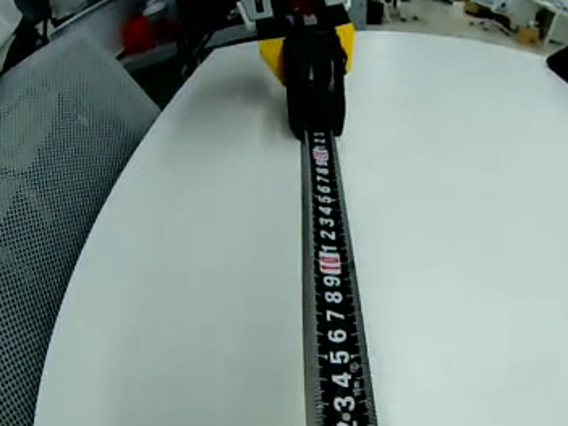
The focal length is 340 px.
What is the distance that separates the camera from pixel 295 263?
18.4cm

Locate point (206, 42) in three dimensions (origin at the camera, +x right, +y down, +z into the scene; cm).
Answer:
(-28.1, -58.4, 104.6)

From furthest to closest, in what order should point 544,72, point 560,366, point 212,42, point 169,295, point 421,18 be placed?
point 421,18
point 212,42
point 544,72
point 169,295
point 560,366

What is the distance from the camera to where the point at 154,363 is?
154 mm

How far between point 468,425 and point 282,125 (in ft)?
0.858

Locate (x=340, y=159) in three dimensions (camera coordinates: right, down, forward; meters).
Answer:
(0.040, -0.040, 0.247)

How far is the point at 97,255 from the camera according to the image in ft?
0.722

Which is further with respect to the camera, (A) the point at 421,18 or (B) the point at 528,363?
(A) the point at 421,18

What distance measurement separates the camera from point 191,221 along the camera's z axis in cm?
22.3

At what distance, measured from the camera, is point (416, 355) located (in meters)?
0.136

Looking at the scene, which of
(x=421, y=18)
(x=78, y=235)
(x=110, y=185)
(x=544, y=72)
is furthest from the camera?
(x=421, y=18)

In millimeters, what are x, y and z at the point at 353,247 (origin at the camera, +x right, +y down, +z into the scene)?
(38, 19, 186)

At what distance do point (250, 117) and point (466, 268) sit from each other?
23.4 cm

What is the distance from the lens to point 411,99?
1.020 ft

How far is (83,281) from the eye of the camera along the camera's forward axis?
0.205 m

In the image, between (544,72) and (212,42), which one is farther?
(212,42)

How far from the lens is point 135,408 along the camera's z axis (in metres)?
0.138

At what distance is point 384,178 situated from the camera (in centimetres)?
22.5

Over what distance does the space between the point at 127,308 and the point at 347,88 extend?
0.938ft

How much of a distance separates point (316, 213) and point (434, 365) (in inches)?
4.16

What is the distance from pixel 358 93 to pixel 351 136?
8.8cm

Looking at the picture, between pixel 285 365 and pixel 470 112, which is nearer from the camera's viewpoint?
pixel 285 365

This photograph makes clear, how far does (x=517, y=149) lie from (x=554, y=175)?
0.040m
